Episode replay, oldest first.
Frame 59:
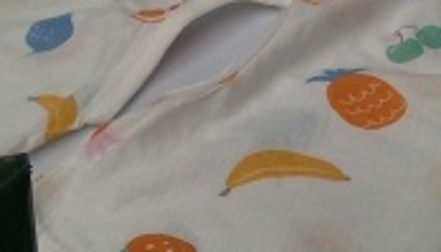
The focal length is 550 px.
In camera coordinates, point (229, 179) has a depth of 21.1 centimetres.
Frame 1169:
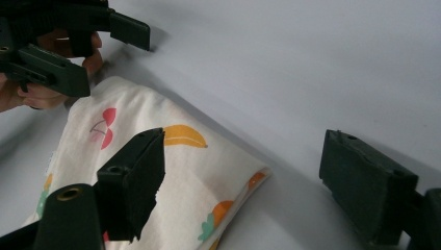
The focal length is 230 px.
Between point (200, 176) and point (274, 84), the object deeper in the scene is point (274, 84).
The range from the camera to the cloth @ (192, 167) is 12.1 centimetres.
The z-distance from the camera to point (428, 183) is 8.8 centimetres.
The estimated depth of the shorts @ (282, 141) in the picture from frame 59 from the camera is 21.8 centimetres.
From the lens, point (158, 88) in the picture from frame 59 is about 26.1 centimetres away.
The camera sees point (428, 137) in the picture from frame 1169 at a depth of 9.4 centimetres.
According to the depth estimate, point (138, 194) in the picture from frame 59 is 21.1 centimetres from the camera.
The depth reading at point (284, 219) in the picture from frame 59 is 19.3 centimetres.
